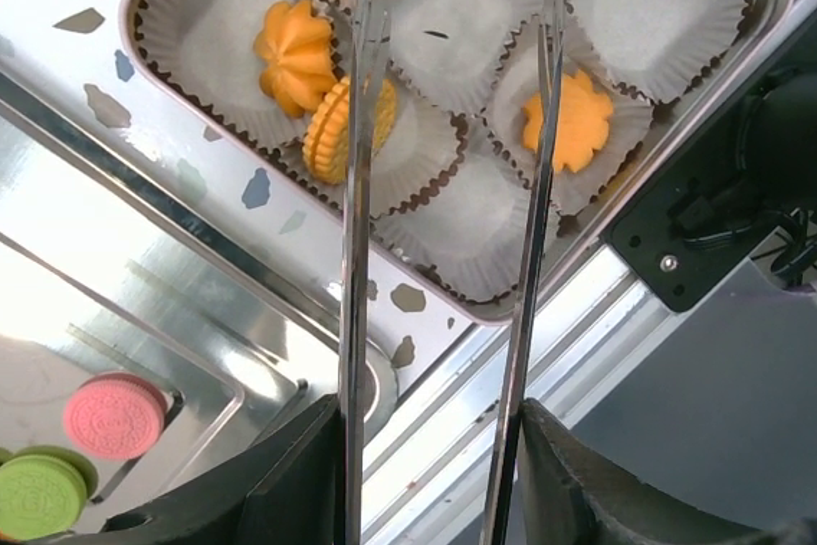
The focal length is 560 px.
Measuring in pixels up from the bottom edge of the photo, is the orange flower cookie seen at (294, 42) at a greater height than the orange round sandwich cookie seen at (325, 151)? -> Yes.
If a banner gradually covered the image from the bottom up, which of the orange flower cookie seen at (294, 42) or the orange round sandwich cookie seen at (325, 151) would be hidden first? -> The orange round sandwich cookie.
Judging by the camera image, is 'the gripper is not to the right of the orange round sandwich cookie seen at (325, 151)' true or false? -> False.
